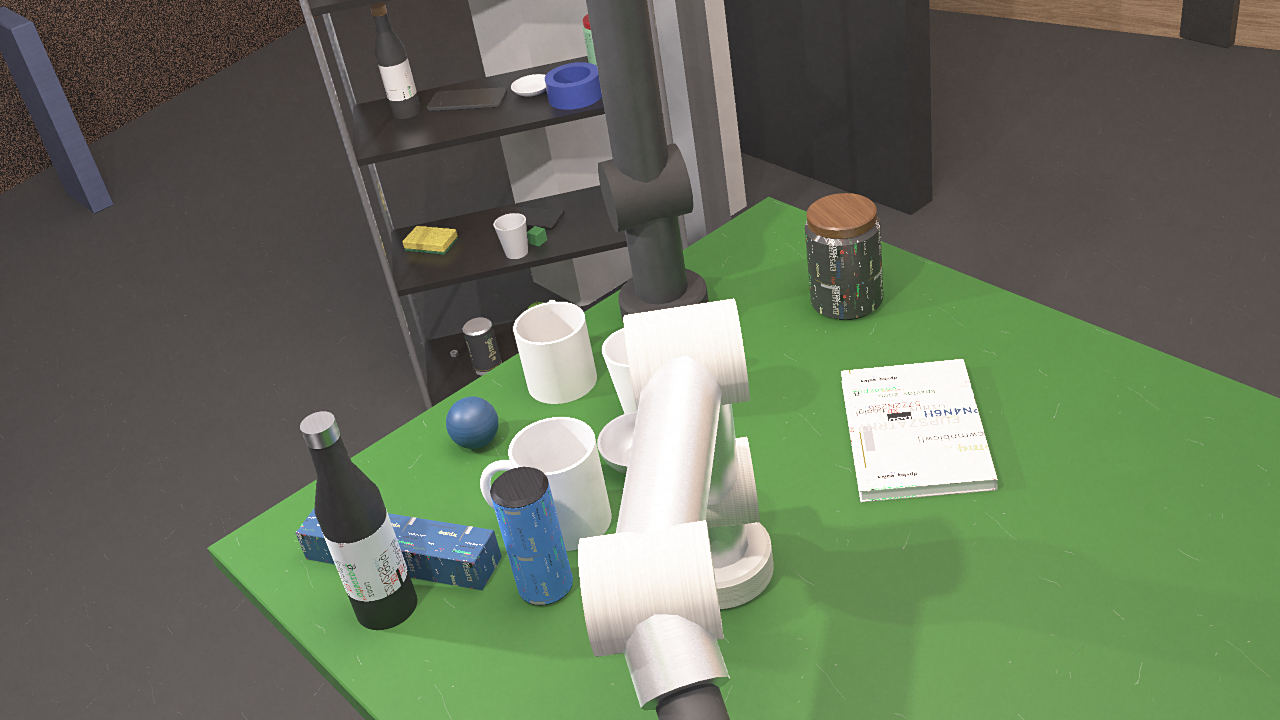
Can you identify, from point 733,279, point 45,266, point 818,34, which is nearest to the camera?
point 733,279

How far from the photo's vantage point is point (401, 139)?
103.48 inches

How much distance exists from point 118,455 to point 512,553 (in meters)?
2.086

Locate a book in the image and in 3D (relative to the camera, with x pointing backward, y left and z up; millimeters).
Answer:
[916,431], at (-1340, -279, -72)

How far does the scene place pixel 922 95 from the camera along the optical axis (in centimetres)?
315.7

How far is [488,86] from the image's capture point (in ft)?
9.086

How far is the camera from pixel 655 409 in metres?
0.916

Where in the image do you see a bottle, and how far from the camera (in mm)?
(357,530), 1174 mm

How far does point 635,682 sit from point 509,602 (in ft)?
1.472

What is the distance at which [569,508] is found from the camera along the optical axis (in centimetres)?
126.5

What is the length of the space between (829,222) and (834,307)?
0.106m

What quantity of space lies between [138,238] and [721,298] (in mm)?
2715

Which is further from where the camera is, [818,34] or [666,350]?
[818,34]

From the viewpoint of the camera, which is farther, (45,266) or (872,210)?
(45,266)

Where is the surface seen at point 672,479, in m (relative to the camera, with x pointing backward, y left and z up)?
(-0.873, -0.021, -0.079)

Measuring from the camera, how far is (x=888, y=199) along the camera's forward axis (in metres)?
3.347

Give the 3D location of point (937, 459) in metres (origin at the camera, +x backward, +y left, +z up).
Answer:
(-1.303, -0.292, -0.098)

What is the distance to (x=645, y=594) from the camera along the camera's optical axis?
81.6 cm

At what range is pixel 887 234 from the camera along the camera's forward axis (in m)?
3.266
